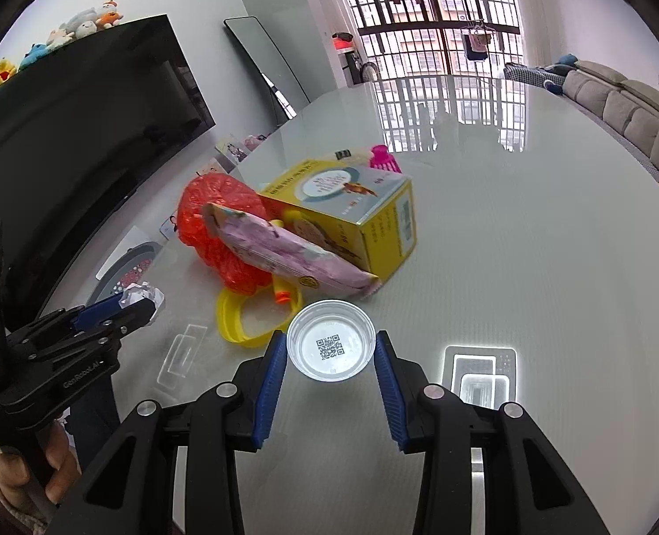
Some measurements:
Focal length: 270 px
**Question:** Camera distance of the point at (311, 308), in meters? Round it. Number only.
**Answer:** 0.14

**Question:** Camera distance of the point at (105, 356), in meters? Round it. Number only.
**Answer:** 0.11

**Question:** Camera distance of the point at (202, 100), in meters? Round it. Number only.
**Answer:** 1.17

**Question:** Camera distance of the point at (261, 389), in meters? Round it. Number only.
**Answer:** 0.08

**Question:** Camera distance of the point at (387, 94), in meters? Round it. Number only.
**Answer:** 0.65

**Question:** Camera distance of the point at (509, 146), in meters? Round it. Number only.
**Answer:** 0.31

